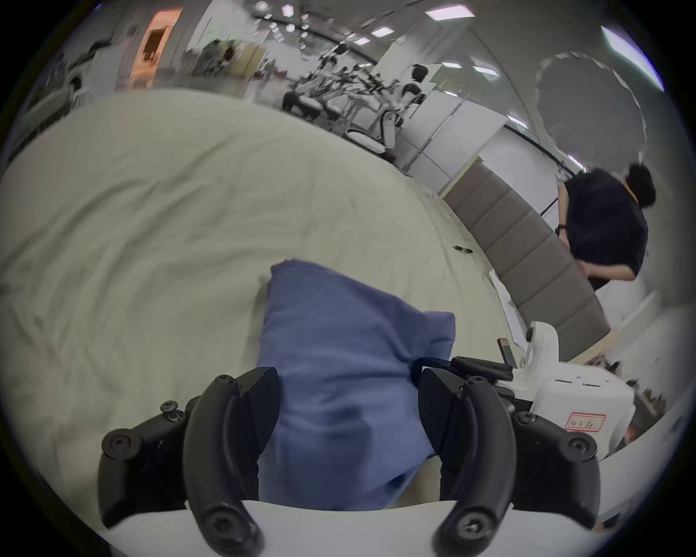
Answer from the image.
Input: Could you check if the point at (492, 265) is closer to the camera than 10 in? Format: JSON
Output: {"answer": false}
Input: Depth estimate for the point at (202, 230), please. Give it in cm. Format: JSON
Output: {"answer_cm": 16.4}
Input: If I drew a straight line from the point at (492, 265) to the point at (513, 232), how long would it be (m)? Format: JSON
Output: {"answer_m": 0.190}
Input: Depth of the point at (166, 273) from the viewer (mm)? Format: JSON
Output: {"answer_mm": 122}
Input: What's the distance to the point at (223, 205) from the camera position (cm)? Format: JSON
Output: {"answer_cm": 19.7}
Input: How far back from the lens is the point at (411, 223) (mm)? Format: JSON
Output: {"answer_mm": 489}
